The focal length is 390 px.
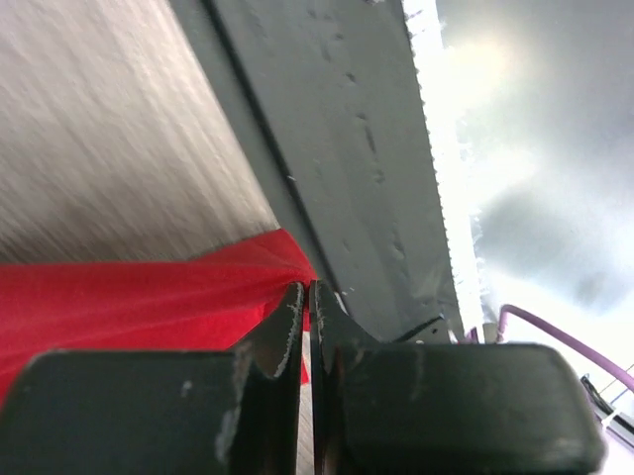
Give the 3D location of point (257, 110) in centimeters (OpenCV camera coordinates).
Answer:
(-3.4, -7.2, 21.6)

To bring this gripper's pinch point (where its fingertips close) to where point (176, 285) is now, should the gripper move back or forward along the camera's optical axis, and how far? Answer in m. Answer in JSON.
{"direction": "forward", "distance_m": 0.057}

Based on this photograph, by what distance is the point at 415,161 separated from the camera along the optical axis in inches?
10.79

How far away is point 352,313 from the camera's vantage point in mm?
313

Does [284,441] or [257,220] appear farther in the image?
[257,220]

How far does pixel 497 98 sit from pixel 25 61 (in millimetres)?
292

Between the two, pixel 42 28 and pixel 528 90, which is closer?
pixel 42 28

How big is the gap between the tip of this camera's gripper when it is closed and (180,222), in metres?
0.109

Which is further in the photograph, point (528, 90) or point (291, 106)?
point (528, 90)

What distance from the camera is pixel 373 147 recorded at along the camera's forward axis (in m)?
0.255

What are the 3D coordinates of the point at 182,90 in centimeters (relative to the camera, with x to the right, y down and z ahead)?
(-6.9, -7.6, 19.6)

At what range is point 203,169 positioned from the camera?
8.53 inches

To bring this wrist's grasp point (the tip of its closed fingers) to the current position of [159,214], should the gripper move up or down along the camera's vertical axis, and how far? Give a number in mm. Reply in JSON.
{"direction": "up", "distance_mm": 32}

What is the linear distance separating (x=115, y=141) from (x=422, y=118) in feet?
0.615

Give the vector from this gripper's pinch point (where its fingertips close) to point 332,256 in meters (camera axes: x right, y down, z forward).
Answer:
(0.014, -0.006, 0.131)

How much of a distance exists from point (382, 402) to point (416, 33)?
0.252 meters

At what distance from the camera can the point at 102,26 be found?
6.74 inches

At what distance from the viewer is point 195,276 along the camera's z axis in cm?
20.9

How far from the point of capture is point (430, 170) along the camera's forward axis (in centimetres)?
28.3

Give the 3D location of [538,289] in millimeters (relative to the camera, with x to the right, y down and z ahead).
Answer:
(246, 56, 430)

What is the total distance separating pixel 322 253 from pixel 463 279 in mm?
154

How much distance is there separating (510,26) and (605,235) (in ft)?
1.006

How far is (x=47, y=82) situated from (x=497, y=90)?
28.4 cm

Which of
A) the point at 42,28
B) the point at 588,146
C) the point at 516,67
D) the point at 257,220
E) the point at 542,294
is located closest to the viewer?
the point at 42,28

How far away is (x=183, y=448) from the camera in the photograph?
0.029 meters

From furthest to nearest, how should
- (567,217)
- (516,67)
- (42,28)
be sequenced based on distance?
(567,217), (516,67), (42,28)

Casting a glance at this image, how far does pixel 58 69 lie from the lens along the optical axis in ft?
0.560
